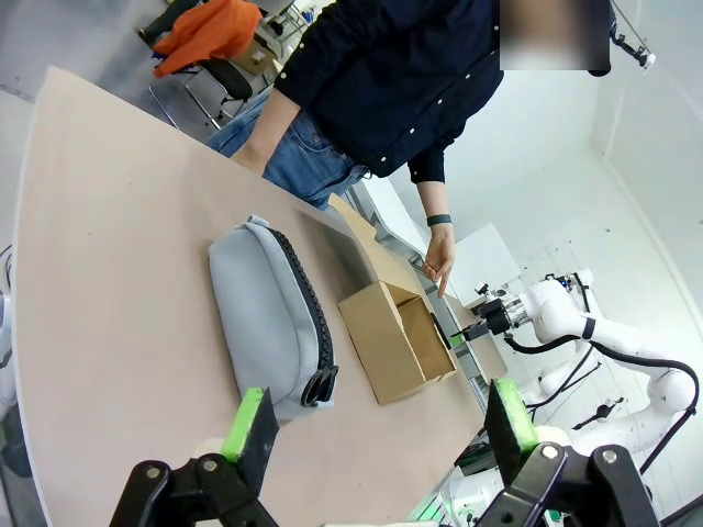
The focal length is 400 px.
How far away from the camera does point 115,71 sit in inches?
66.51

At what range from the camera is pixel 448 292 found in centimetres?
244.0

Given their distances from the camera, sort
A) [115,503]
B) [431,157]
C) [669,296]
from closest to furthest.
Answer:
[115,503], [431,157], [669,296]

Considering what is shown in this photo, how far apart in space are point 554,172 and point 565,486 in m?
3.91

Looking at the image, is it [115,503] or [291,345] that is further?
[291,345]

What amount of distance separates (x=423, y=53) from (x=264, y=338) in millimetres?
591

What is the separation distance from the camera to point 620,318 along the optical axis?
2.97 m

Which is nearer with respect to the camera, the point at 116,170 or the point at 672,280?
the point at 116,170

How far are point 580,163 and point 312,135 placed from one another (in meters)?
3.42

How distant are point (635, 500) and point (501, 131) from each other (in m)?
2.97

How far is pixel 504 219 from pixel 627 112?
5.129 feet

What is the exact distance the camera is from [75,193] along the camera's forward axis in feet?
0.98

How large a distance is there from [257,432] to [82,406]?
192mm

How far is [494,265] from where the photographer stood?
8.077ft

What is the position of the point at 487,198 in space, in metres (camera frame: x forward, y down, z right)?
(3.524, -0.663, 1.258)

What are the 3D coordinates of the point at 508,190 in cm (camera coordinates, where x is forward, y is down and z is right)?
(353.9, -75.0, 148.2)

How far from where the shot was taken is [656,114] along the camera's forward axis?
2002mm

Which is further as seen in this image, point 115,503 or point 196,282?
point 196,282

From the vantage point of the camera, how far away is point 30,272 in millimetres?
226

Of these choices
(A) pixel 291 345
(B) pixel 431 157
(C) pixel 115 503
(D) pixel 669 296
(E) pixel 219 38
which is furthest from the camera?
(D) pixel 669 296

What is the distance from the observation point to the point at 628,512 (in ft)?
0.20

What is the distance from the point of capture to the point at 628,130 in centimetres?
242.3

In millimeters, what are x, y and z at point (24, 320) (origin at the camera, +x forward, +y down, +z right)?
(207, 35, -225)
